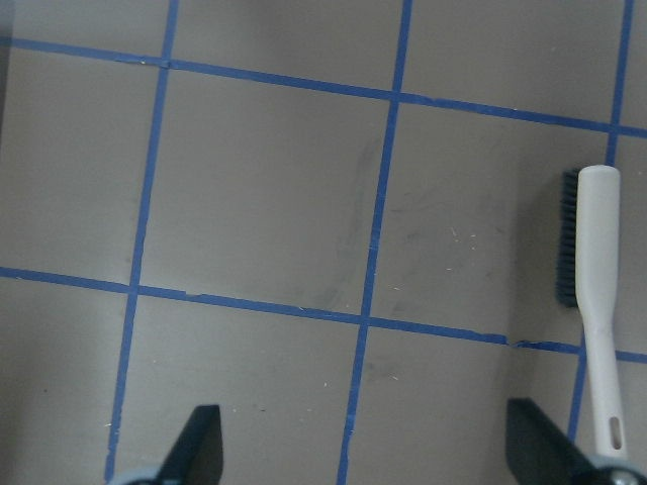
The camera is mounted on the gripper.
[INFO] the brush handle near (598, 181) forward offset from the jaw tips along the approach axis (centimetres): 29
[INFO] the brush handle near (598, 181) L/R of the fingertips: right
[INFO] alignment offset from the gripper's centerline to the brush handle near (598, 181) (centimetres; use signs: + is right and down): [24, -9]
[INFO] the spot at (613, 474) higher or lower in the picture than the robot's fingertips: lower
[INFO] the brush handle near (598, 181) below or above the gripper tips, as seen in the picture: above
